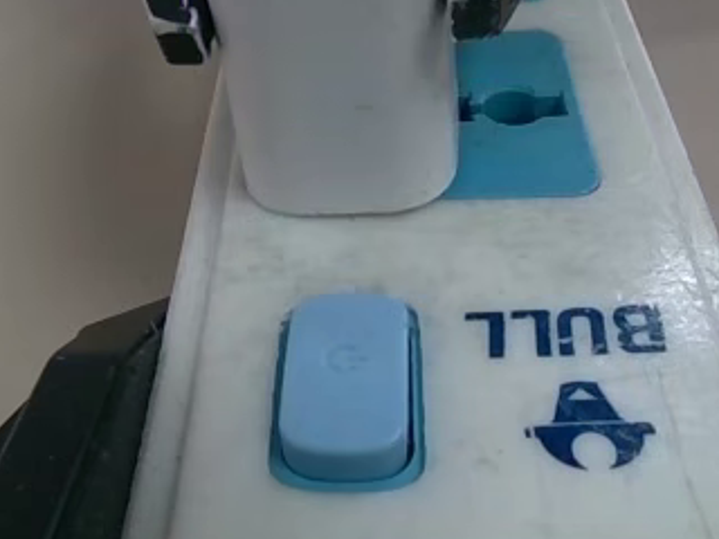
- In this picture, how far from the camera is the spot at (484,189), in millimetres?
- Approximately 97 mm.
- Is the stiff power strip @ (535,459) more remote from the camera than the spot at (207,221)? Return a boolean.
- False
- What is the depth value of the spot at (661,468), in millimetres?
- Approximately 72 mm.
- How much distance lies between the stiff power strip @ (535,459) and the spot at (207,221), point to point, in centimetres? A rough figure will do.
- Approximately 4 cm.
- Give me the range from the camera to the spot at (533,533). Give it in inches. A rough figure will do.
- Approximately 3 in.
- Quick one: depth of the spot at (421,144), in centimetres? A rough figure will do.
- Approximately 9 cm.
